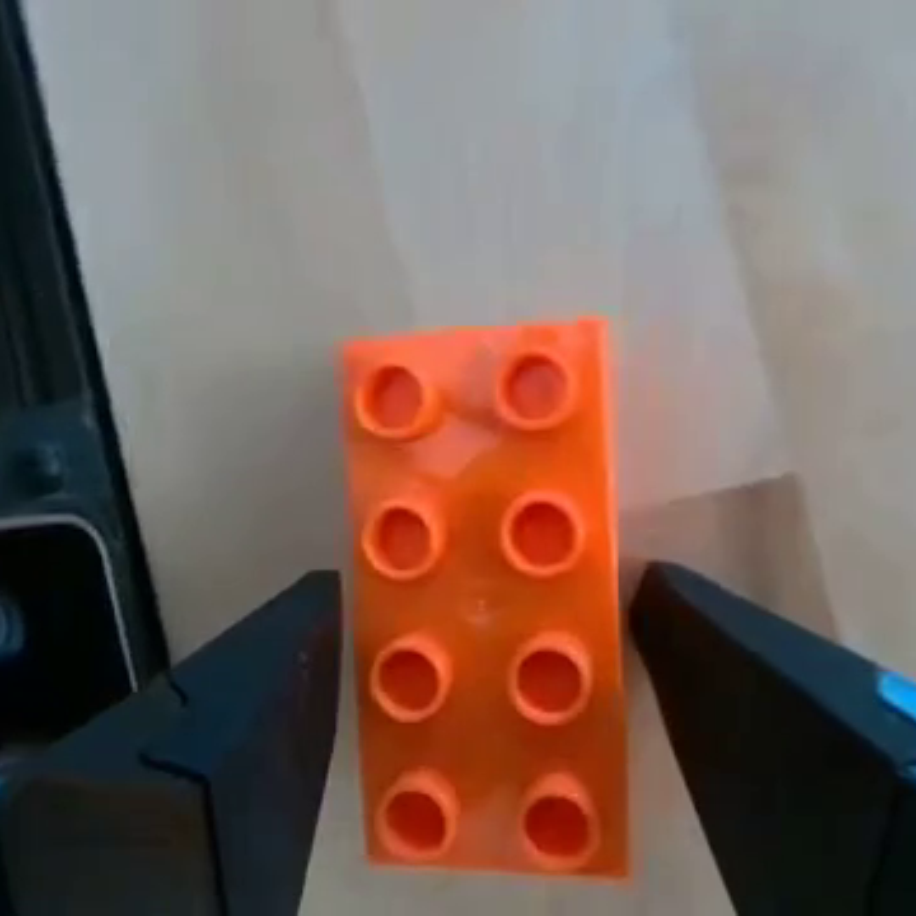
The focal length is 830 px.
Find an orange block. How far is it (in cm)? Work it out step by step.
Location: (474, 403)
Opposite edges: (355, 610), (617, 596)
Size in pixels = √((617 - 355)² + (610 - 596)²) = 262 px
True size ≈ 2.8 cm
Depth = focal length × true size / size in pixels = 830 × 2.8 / 262 = 8.9 cm
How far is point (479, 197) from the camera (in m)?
0.10
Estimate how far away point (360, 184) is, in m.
0.11
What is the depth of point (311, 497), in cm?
10.9
